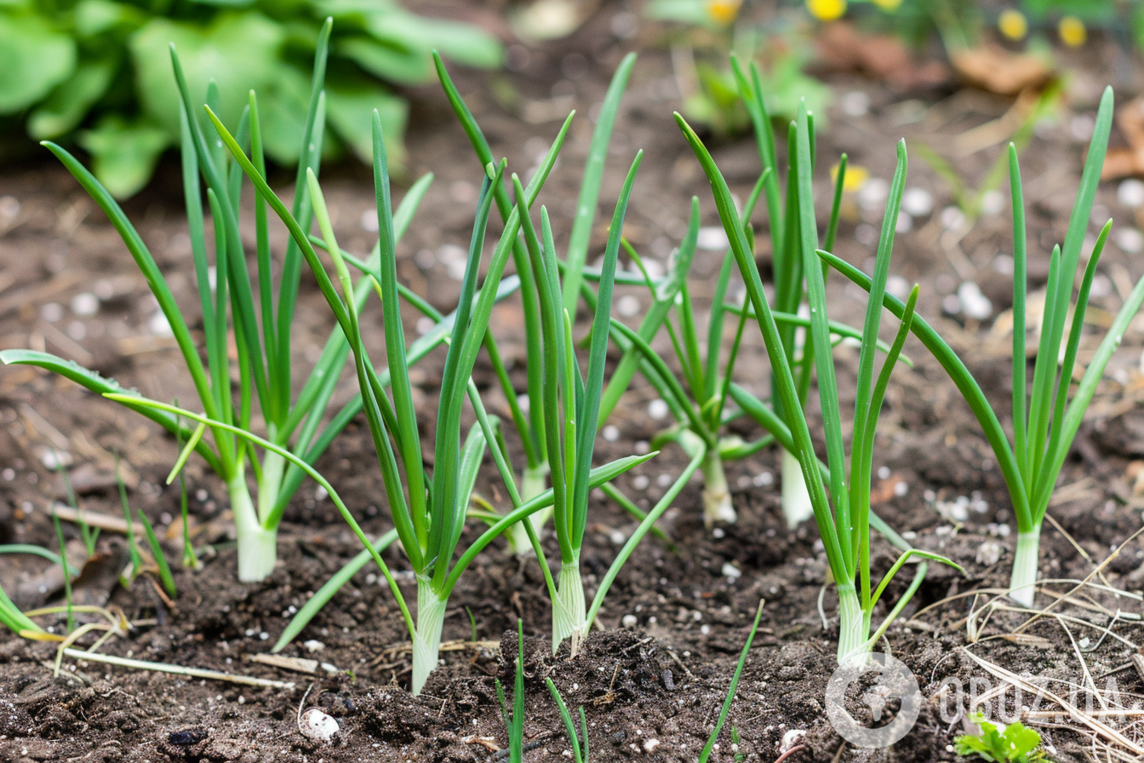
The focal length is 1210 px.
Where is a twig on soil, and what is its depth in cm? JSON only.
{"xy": [177, 669], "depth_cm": 51.8}
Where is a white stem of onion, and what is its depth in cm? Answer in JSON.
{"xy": [426, 633], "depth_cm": 50.2}
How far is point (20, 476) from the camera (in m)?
0.640
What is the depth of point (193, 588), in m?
0.561
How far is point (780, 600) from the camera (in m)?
0.562
